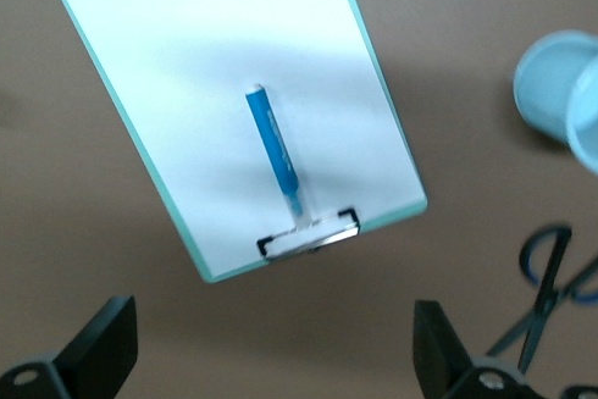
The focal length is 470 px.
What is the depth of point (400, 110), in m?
0.403
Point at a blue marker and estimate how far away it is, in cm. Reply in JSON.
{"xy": [256, 95], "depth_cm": 38.8}
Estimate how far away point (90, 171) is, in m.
0.428
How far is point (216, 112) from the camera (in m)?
0.407
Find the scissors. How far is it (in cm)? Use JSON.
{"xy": [549, 297], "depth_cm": 43.8}
